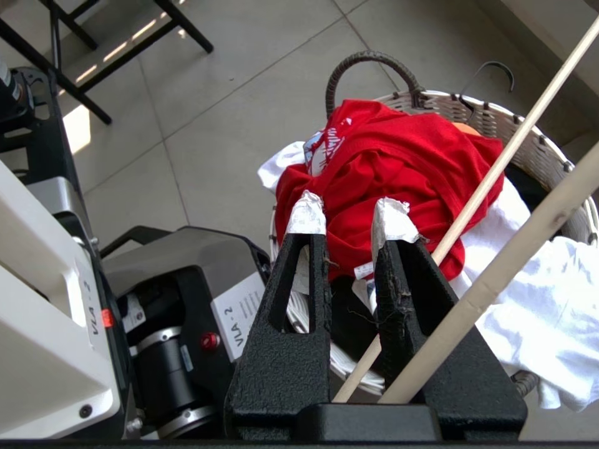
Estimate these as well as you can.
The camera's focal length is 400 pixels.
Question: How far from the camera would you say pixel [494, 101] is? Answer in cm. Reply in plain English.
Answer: The estimated depth of pixel [494, 101] from the camera is 79cm.

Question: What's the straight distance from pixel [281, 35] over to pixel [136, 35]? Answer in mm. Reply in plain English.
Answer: Pixel [281, 35] and pixel [136, 35] sit about 563mm from each other.

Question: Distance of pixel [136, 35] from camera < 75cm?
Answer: No.

